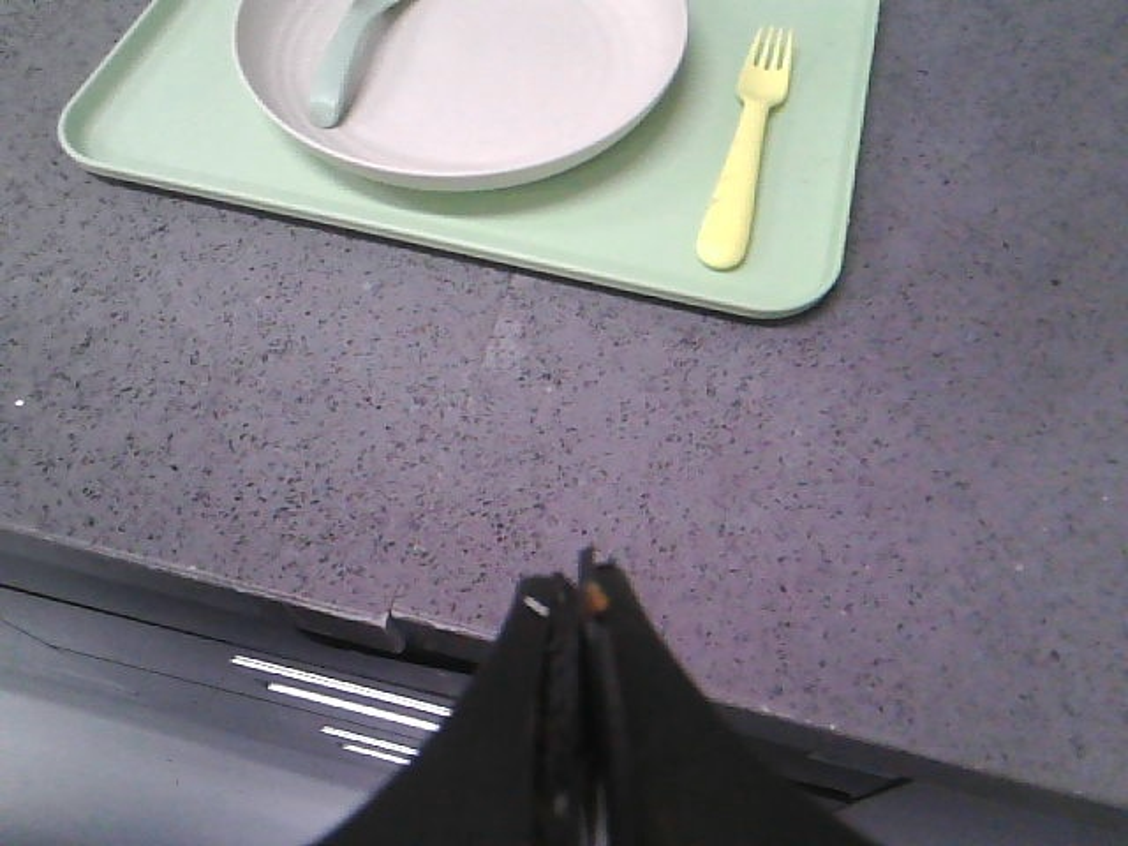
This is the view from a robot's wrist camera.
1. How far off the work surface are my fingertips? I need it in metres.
0.188 m.
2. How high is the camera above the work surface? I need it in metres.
0.304 m.
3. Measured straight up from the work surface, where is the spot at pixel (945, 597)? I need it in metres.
0.000 m.
